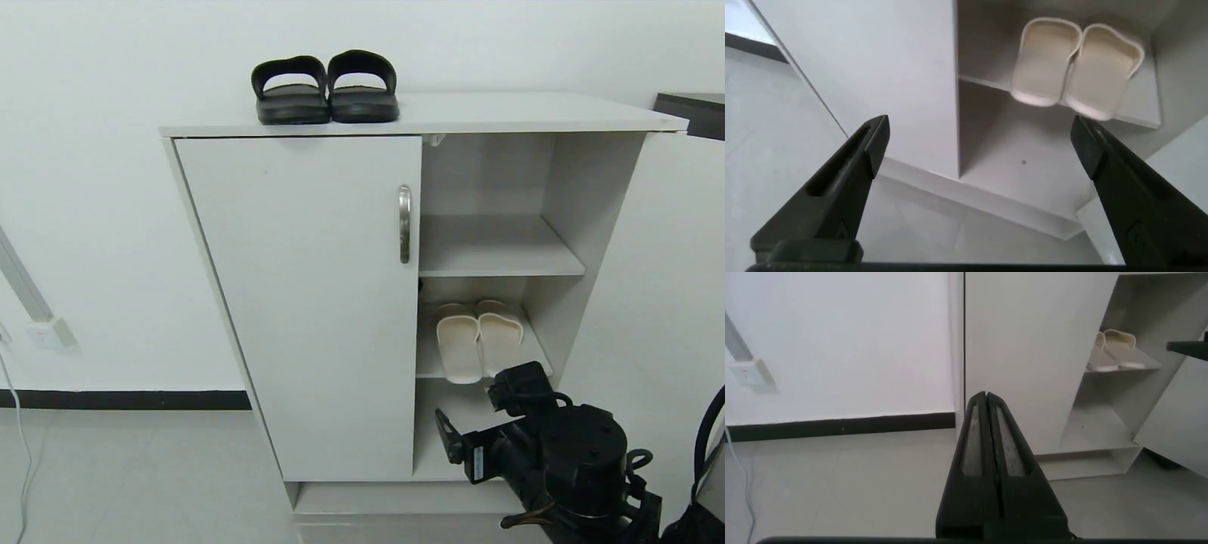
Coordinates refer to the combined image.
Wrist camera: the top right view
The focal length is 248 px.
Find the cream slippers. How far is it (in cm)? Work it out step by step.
Location: (1076, 68)
Edge pixels: (1019, 53), (1129, 78)
Apparent size = √((1129 - 1019)² + (78 - 53)²) = 113 px
Real size ≈ 16.3 cm
Depth = focal length × real size / apparent size = 248 × 16.3 / 113 = 35.8 cm
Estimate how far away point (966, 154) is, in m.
0.551
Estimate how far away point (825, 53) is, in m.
0.330
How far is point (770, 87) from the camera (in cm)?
85.4
